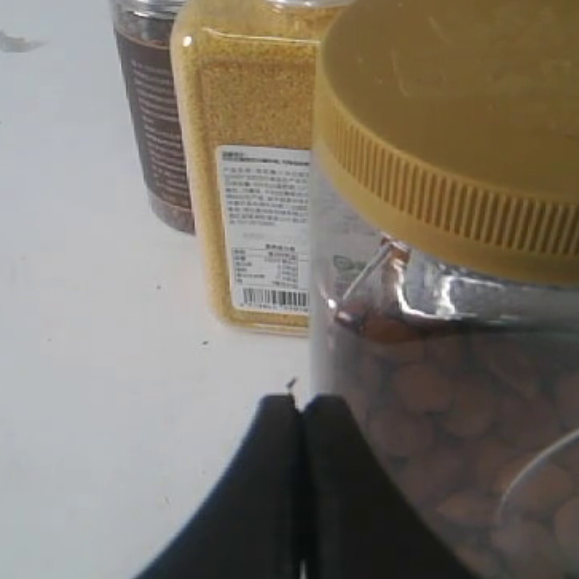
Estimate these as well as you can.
Suppose a depth sensor's output is colored so far things are bright and near things are dark. Which of the jar seen at [552, 145] or the bottle seen at [251, 26] shows up brighter?
=> the bottle
To crop away whatever lies beyond the jar seen at [552, 145], on the side opposite the bottle seen at [251, 26], which edge of the image would you trim, left or right?
=> right
For a person facing the camera, which one is on their right, the jar seen at [552, 145] or the bottle seen at [251, 26]?
=> the bottle
